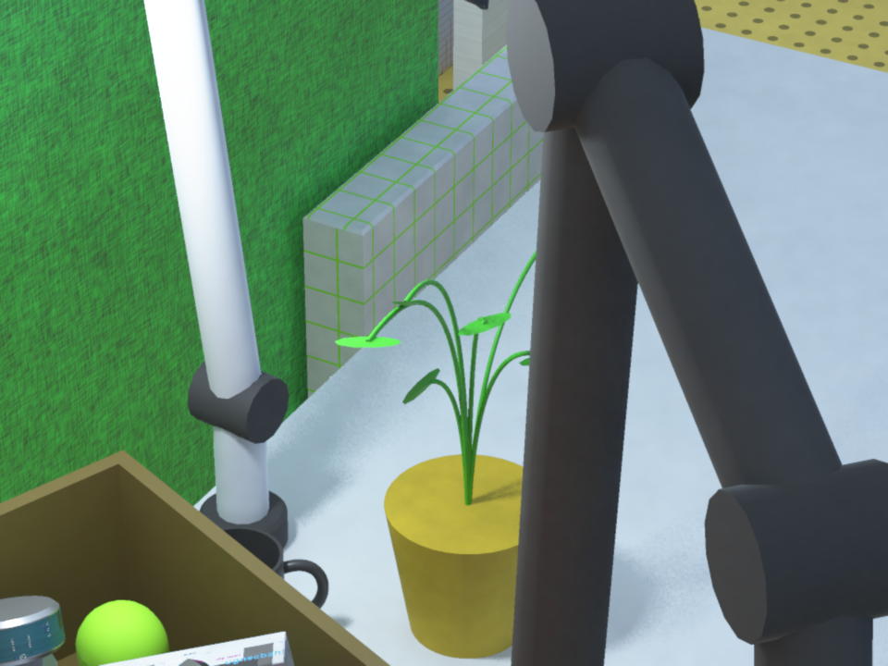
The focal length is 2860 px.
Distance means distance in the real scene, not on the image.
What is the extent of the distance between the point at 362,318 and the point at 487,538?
108.1 cm

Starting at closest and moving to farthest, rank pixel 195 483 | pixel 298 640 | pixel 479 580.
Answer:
pixel 298 640 < pixel 479 580 < pixel 195 483

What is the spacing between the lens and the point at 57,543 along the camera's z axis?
2.290 metres

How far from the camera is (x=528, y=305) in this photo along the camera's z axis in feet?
9.237

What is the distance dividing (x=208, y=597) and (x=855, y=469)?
2.680 feet

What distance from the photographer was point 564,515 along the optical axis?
73.48 inches

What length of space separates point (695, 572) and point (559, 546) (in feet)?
1.948

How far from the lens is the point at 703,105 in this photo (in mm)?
3163

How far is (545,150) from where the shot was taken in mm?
1720

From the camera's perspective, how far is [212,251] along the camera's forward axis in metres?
2.283

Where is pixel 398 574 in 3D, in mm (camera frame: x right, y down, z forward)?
(-39, 208, 2453)

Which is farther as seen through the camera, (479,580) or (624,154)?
(479,580)

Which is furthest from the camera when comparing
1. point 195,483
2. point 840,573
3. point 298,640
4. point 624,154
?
point 195,483

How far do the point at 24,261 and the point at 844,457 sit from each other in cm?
84.0

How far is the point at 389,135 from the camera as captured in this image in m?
3.490

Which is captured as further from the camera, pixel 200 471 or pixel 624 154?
pixel 200 471

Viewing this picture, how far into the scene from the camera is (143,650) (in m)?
2.198

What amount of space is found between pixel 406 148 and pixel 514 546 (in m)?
1.235

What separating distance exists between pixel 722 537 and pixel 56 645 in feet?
2.547

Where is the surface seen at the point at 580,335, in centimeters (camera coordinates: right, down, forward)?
(8.5, 0.1, 177.5)

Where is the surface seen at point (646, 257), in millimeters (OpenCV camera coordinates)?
(114, -43, 1614)

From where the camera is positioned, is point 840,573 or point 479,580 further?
point 479,580

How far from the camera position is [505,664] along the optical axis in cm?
235.2
